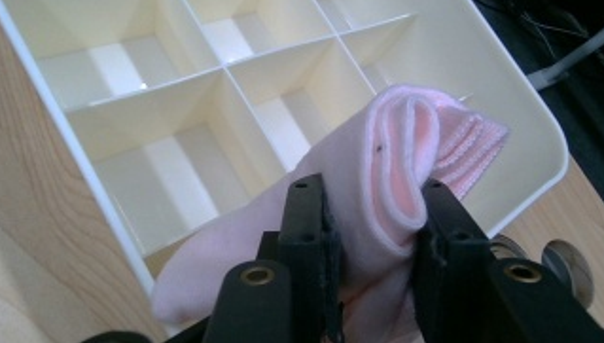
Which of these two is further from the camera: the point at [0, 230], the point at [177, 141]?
point at [177, 141]
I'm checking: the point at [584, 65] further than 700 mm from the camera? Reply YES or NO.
YES
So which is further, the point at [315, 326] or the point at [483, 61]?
point at [483, 61]
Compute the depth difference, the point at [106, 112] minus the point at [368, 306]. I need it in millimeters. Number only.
71
